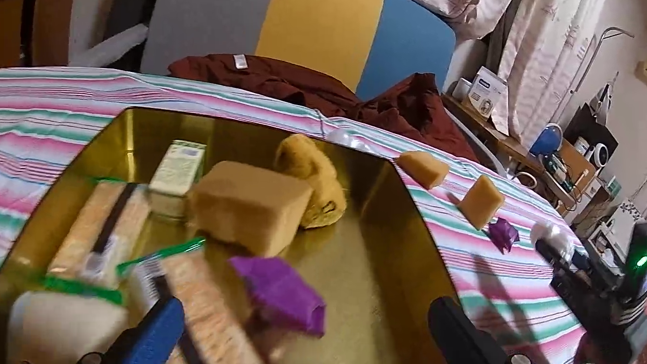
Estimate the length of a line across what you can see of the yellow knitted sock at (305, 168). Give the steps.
Physical span ≈ 8.5 cm
Endpoints: (291, 135), (330, 226)
Span in the image = √((330 - 291)² + (226 - 135)²) = 99 px
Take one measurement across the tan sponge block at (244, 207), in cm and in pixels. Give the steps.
Physical span ≈ 6.1 cm
Endpoints: (229, 244), (261, 168)
Span in the image = √((261 - 229)² + (244 - 168)²) = 82 px
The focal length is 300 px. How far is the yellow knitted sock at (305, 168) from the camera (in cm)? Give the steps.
Distance = focal length × physical span / span in the image = 300 × 8.5 / 99 = 25.8 cm
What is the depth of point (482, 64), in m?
1.27
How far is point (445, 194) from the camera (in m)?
0.43
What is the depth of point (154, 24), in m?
0.73
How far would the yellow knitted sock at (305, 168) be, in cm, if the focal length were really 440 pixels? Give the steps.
Distance = focal length × physical span / span in the image = 440 × 8.5 / 99 = 37.8 cm
